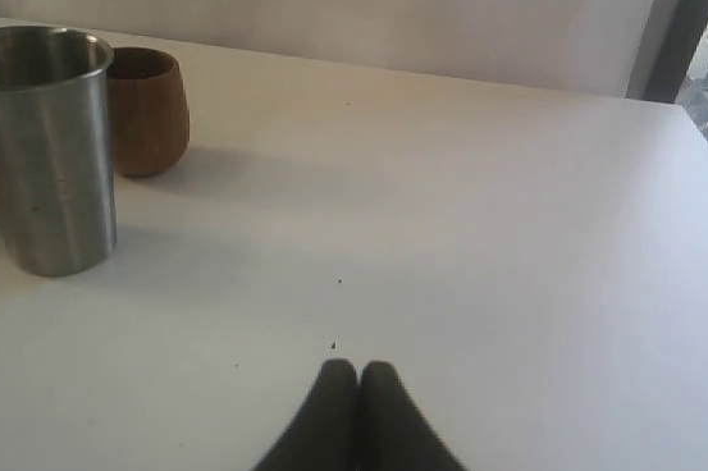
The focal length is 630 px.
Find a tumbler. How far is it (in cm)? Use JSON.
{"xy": [36, 143], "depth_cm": 30.6}
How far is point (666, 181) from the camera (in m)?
0.533
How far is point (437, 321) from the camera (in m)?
0.360
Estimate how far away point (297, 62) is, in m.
0.686
